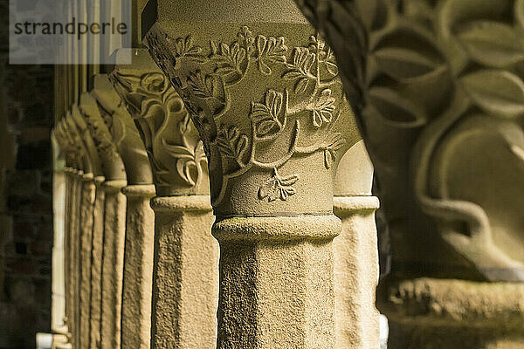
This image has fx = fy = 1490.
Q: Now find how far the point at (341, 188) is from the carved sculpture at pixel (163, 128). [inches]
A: About 14.7 in
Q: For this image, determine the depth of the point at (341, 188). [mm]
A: About 2907 mm
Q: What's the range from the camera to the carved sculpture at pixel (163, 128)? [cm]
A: About 296.9 cm
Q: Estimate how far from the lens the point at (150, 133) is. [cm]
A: About 300.4 cm
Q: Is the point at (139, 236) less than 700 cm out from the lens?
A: Yes
